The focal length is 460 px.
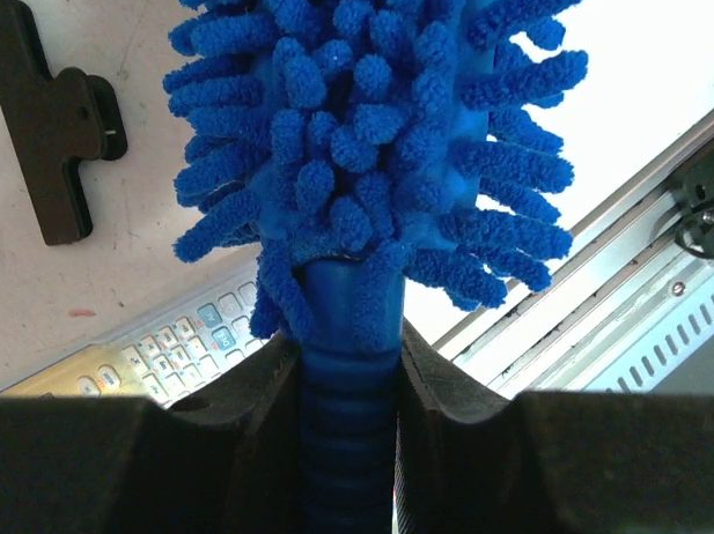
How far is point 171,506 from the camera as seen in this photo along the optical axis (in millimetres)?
41

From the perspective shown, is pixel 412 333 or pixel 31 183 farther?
pixel 31 183

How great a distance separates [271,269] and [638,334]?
289mm

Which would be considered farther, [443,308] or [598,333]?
[598,333]

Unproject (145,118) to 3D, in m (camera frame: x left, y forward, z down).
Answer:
(0.097, 0.205, -0.068)

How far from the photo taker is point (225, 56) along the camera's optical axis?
0.101m

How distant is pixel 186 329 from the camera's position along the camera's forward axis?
0.212 m

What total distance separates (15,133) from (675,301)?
38.3 centimetres

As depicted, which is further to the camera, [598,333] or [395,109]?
[598,333]

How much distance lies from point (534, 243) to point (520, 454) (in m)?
0.058

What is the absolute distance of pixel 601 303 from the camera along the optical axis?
0.290m

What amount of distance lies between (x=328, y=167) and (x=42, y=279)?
0.593ft

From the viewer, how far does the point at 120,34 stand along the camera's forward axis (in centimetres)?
19.7

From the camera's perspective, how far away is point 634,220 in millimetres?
287

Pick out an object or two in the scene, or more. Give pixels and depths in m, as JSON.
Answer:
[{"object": "black clip", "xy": [52, 116], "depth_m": 0.183}, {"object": "calculator", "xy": [179, 346], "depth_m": 0.213}]

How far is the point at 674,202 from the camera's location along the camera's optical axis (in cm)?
29.2

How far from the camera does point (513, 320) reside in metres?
0.275

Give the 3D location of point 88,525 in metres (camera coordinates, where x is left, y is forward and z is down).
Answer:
(0.017, 0.029, 0.017)
